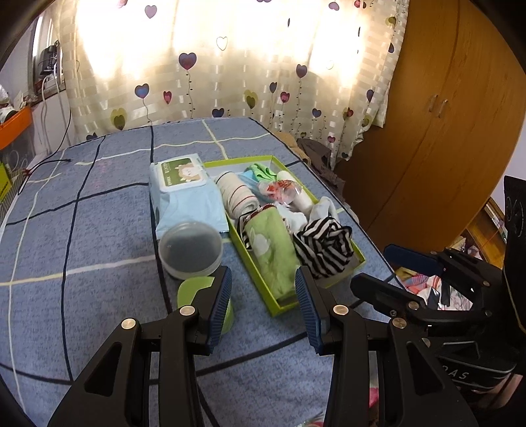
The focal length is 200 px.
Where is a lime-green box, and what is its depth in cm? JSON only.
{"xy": [216, 168], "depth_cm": 36.7}
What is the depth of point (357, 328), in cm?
6.5
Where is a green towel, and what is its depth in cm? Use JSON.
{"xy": [273, 248], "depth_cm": 22.7}
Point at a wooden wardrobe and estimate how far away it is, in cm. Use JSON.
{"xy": [419, 177], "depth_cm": 71.5}
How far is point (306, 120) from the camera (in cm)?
88.2
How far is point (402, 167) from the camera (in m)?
0.781
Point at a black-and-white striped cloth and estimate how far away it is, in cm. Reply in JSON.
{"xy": [324, 248], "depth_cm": 23.4}
